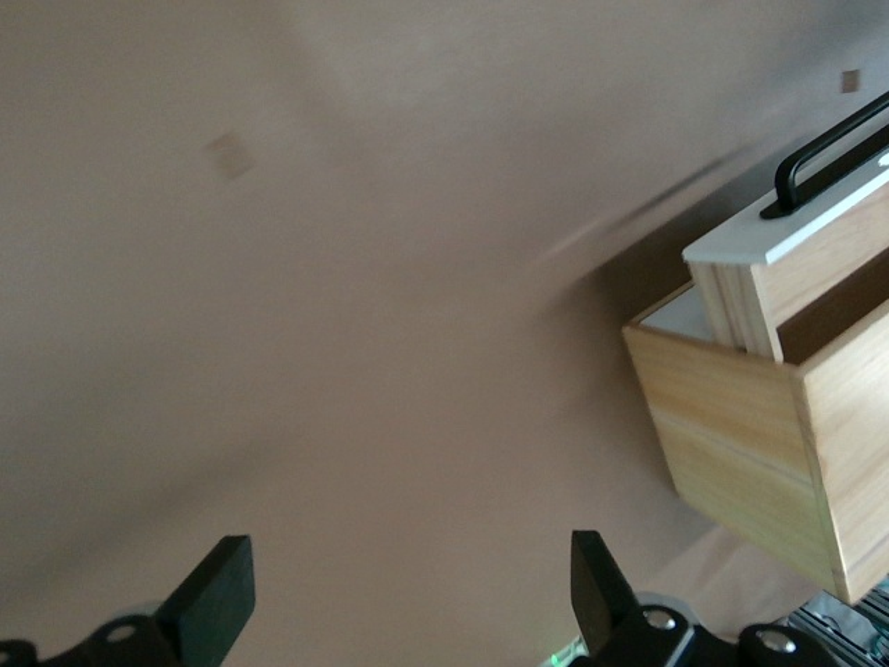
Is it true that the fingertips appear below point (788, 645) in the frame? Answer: no
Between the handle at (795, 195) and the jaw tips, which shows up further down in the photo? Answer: the jaw tips
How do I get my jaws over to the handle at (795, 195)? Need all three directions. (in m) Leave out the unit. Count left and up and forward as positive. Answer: [-0.274, +0.151, +0.258]
